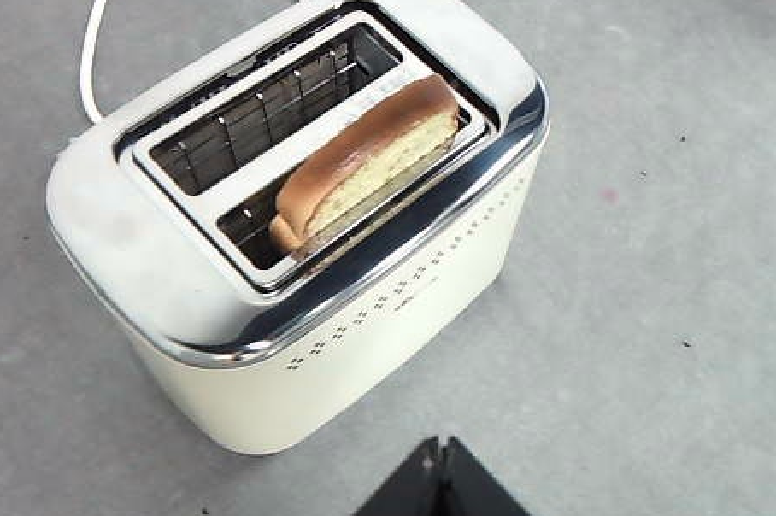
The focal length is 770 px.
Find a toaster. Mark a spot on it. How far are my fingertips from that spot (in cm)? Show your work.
Where the fingertips would meet: pixel (439, 463), depth ≈ 13.3 cm
Toaster: pixel (262, 339), depth ≈ 34.3 cm
Ahead = object depth − fingertip depth = 34.3 − 13.3 = 21.0 cm
Right of the fingertips ≈ -7.9 cm
Down from the fingertips ≈ -1.3 cm
Distance = √(ahead² + right² + down²) = √(21.0² + (-7.9)² + (-1.3)²) = 22.5 cm
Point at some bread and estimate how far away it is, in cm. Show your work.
Position in the image: (411, 127)
Edge pixels: (276, 217), (454, 99)
Size in the image = √((454 − 276)² + (217 − 99)²) = 214 px
Physical size ≈ 10.2 cm
Distance from the camera = focal length × physical size / size in the image = 770 × 10.2 / 214 = 36.7 cm
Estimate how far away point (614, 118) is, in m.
0.646
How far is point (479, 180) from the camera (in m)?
0.388
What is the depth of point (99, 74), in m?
0.619
